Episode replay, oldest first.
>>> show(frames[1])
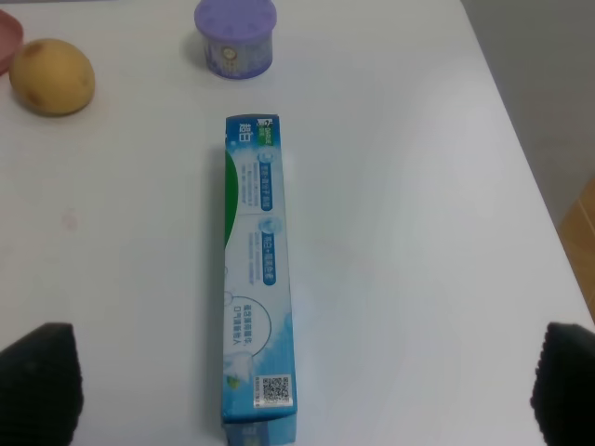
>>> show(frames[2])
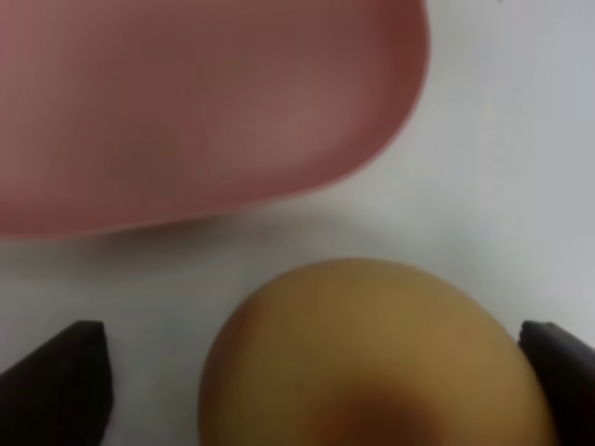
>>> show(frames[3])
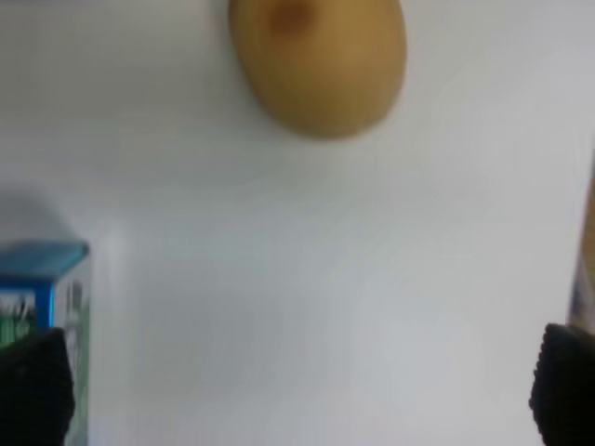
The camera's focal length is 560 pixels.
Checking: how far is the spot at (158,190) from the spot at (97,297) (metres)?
They're about 0.050 m apart.

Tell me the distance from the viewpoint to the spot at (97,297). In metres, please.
About 0.227 m from the camera.

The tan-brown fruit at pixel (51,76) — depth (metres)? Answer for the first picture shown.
0.461 m.

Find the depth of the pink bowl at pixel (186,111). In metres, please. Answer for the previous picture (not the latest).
Around 0.135 m.

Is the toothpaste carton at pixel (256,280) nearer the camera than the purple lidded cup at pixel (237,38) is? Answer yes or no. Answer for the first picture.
yes

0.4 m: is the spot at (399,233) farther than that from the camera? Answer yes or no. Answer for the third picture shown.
no

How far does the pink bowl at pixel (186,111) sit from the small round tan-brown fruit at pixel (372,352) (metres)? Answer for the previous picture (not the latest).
roughly 0.078 m

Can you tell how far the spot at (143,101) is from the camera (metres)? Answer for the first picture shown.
It's roughly 0.515 m from the lens.

